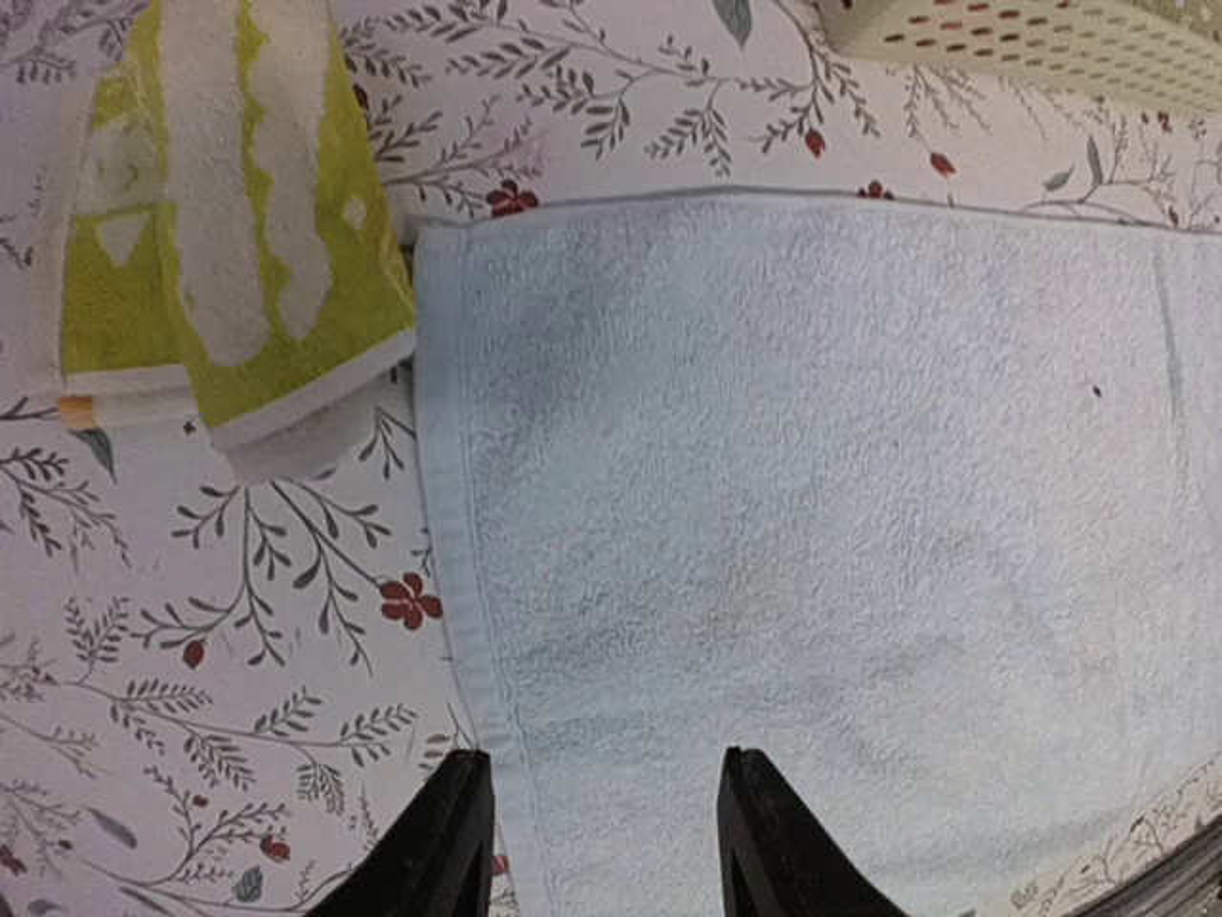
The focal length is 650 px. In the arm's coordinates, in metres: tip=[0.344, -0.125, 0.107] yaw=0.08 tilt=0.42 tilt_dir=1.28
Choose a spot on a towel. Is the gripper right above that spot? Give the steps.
Towel: pixel (833, 486)
Going straight down, the gripper lands at: (552, 600)
Error right in the image ≈ 0.095 m
Error up in the image ≈ 0.034 m
Image right, in the arm's axes = (cos(yaw), sin(yaw)) = (cos(0.08), sin(0.08)) = (0.997, 0.080)
Image up, in the arm's axes = (-sin(yaw), cos(yaw)) = (-0.080, 0.997)
Move = error right × image right + error up × image up = 0.095 × (0.997, 0.080) + 0.034 × (-0.080, 0.997) = (0.092, 0.041) m
Target = tip + move = (0.344, -0.125) + (0.092, 0.041) = (0.436, -0.084) m
Distance to move = √(0.092² + 0.041²) = 0.101 m
Lined up (within 0.02 m)? 0.101 ≥ 0.02, so no
